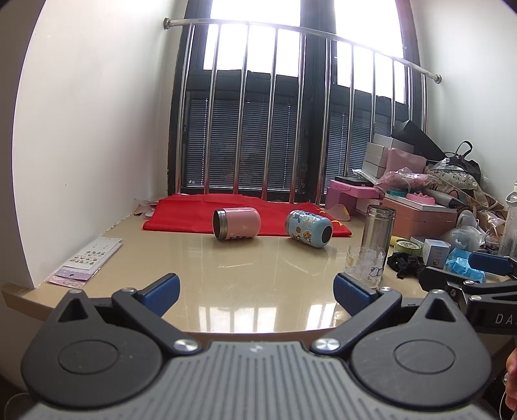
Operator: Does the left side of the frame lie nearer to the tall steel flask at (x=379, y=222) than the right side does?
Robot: No
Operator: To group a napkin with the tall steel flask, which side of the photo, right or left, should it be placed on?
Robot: Right
